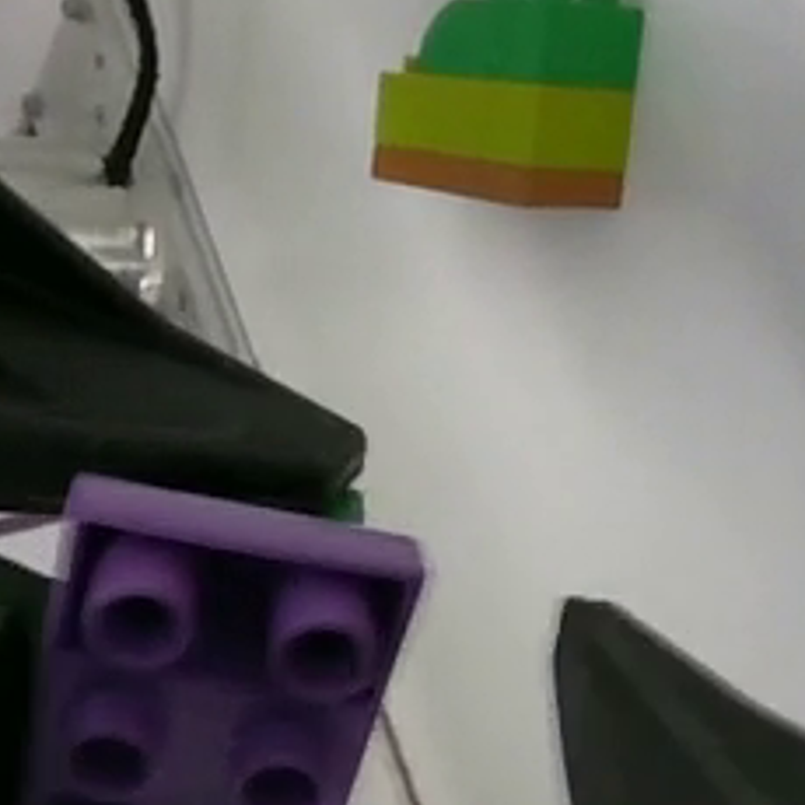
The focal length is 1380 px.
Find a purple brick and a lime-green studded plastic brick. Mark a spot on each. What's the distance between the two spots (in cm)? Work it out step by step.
Purple brick: at (218, 635), depth ≈ 12.2 cm
Lime-green studded plastic brick: at (523, 33), depth ≈ 31.7 cm
Gap in the image plane ≈ 12.3 cm
Depth gap = 31.7 - 12.2 = 19.5 cm
Distance = sqrt(gap in the image plane^2 + depth gap^2) = sqrt(12.3^2 + 19.5^2) = 23.1 cm
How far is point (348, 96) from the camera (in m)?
0.433
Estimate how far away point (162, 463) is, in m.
0.143
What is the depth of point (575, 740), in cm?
13.6
